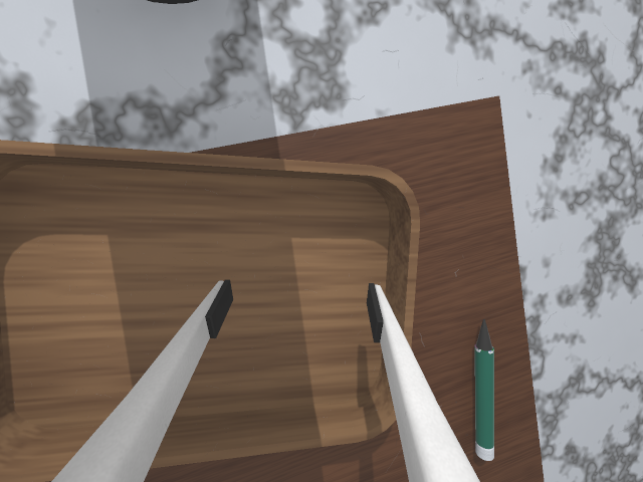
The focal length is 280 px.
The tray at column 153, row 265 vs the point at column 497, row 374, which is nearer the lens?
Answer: tray at column 153, row 265
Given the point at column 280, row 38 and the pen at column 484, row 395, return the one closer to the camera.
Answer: point at column 280, row 38
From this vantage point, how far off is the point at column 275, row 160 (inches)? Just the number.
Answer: 4.7
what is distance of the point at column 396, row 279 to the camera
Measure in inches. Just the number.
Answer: 5.9
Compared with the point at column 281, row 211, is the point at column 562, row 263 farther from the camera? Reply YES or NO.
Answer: YES.
